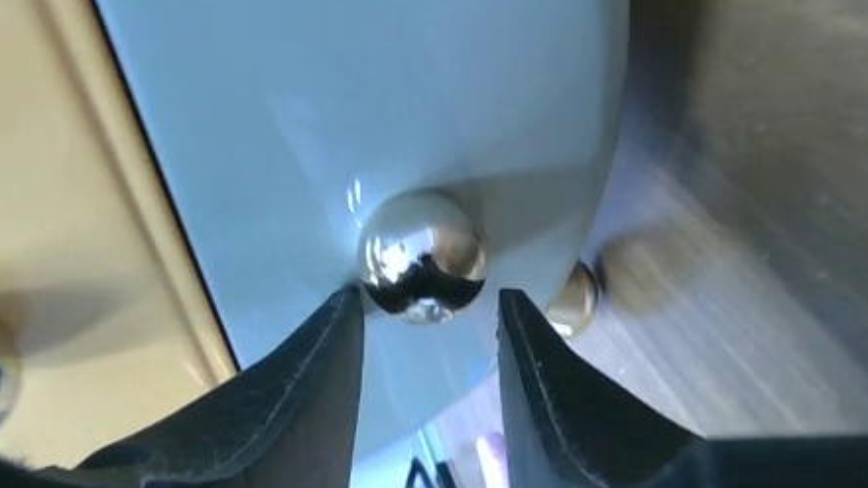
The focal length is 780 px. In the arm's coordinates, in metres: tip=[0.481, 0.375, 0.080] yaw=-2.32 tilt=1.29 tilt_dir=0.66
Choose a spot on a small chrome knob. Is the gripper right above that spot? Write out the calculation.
Small chrome knob: pixel (422, 248)
Spot straight below the gripper: (428, 304)
Error right in the picture ~ 0.003 m
Error up in the picture ~ 0.018 m
Picture right, in the arm's axes = (cos(yaw), sin(yaw)) = (cos(-2.32), sin(-2.32)) = (-0.681, -0.732)
Picture up, in the arm's axes = (-sin(yaw), cos(yaw)) = (0.732, -0.681)
Move = error right * picture right + error up * picture up = 0.003 * (-0.681, -0.732) + 0.018 * (0.732, -0.681) = (0.011, -0.014) m
New position = tip + move = (0.481, 0.375) + (0.011, -0.014) = (0.492, 0.361) m
Distance to move = sqrt(0.011**2 + (-0.014)**2) = 0.018 m
Lined up (within 0.02 m)? 0.018 < 0.02, so yes
